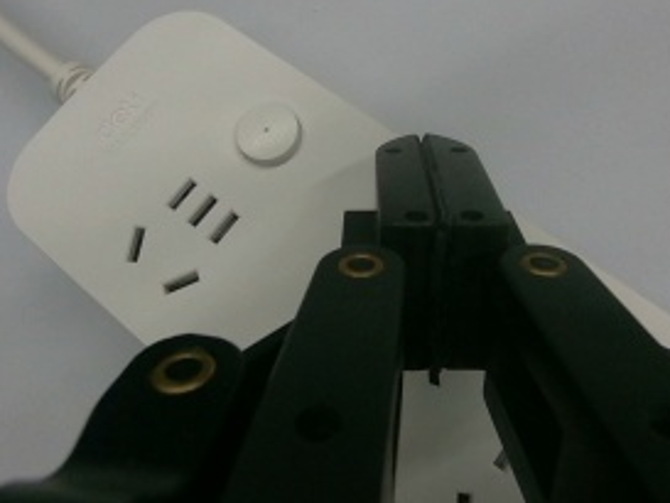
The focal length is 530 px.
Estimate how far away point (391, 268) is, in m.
0.08
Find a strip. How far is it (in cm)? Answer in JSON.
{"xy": [168, 172], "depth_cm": 11.8}
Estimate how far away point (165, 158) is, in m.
0.12
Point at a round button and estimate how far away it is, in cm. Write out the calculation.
Position in the image: (268, 133)
Edges: (236, 133), (300, 133)
Size in the image = 300 - 236 = 64 px
Real size ~ 1.4 cm
Distance from the camera = focal length * real size / size in the image = 530 * 1.4 / 64 = 11.6 cm
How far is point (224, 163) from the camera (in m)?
0.12
